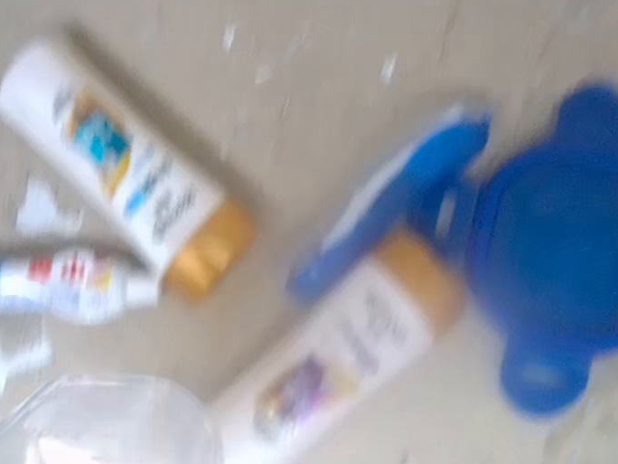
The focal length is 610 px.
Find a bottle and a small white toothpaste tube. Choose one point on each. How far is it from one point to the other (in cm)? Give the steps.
Bottle: at (91, 133), depth ≈ 24.8 cm
Small white toothpaste tube: at (79, 284), depth ≈ 26.2 cm
Gap across the image ≈ 5.7 cm
Depth gap = 26.2 − 24.8 = 1.4 cm
Straight-line distance = √(gap across the image² + depth gap²) = √(5.7² + 1.4²) = 5.9 cm
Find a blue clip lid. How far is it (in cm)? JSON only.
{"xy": [579, 254], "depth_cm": 25.3}
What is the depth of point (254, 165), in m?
0.27
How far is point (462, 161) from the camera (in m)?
0.26
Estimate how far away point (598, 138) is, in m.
0.25
